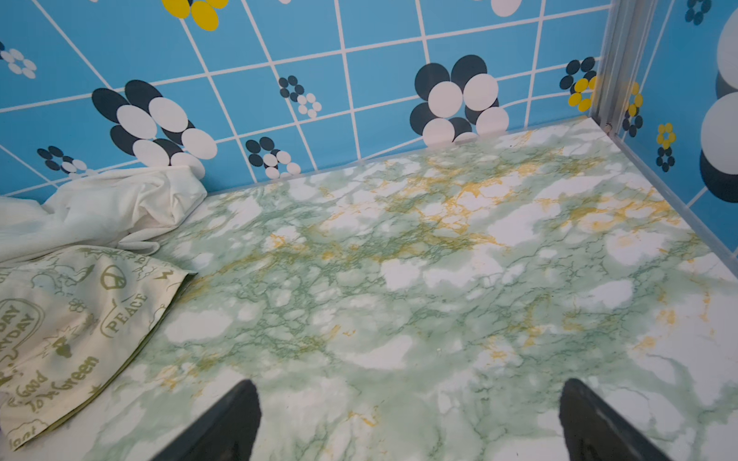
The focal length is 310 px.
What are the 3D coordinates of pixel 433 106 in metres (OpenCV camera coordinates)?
(0.107, -0.187, 0.486)

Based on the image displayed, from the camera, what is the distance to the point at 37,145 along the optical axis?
1.958 feet

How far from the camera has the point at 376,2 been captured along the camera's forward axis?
0.401m

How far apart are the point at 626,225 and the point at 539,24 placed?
0.917 feet

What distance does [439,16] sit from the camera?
0.402 m

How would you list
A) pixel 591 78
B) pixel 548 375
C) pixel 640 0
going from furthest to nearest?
pixel 591 78 → pixel 640 0 → pixel 548 375

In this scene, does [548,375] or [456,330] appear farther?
[456,330]

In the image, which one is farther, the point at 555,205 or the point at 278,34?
the point at 278,34

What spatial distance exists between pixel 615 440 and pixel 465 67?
0.475 metres

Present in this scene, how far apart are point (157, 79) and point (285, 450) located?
508 millimetres

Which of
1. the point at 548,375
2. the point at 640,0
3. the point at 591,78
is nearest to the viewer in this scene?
the point at 548,375

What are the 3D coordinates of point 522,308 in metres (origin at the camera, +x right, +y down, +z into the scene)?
(0.147, 0.069, 0.282)

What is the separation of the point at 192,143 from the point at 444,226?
0.461m

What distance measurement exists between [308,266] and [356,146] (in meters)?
0.237

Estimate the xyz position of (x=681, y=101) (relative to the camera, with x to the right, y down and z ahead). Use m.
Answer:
(0.376, -0.146, 0.324)

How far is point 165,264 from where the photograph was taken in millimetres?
426

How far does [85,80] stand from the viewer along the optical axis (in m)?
0.512

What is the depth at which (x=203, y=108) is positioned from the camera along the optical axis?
52.7 cm

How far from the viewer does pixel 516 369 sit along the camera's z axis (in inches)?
9.92

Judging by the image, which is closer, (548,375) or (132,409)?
(548,375)

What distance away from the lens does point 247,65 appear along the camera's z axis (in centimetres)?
47.4

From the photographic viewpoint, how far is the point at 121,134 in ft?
1.870

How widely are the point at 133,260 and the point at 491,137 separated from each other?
1.677 feet
